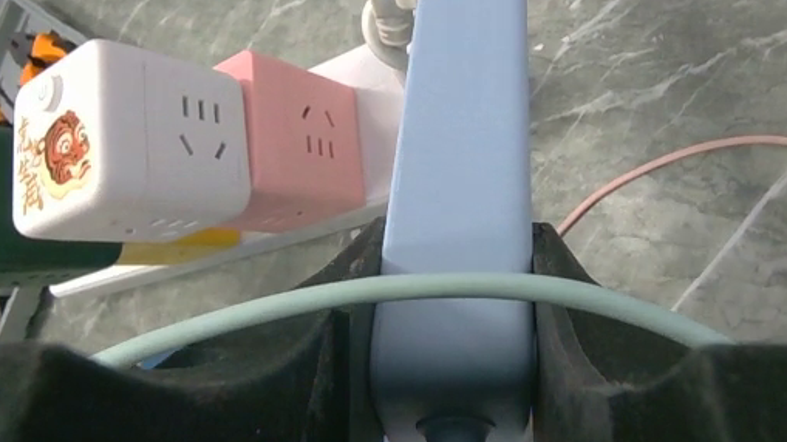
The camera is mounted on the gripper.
Copying the photo's arrangement of the white cube @ x=129, y=115 and the long white socket strip @ x=356, y=68 onto a shelf, which side would the white cube @ x=129, y=115 occupy, left or right? -> Left.
Scanning the image like a line of English text, which would you come to first, the long white socket strip @ x=356, y=68 or the white cube @ x=129, y=115? -> The white cube.
